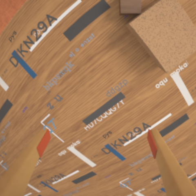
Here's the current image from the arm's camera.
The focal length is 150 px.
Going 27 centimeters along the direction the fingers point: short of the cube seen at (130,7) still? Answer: no
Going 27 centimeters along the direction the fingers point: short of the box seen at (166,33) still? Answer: no
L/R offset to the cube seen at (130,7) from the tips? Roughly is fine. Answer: About 2 inches right.
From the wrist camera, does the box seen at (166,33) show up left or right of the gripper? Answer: Easy: right.
